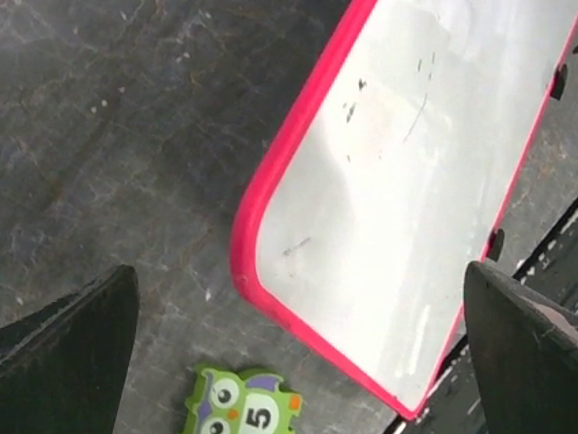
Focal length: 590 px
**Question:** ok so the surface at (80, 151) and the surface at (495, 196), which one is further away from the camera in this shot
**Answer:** the surface at (495, 196)

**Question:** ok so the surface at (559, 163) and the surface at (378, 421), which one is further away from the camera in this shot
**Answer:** the surface at (559, 163)

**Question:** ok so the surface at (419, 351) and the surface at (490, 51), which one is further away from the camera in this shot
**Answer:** the surface at (419, 351)

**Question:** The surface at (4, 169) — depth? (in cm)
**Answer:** 32.6 centimeters

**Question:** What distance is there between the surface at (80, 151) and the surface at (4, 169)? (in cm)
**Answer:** 4.1 centimeters

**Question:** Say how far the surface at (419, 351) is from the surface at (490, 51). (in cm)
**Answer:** 17.6 centimeters

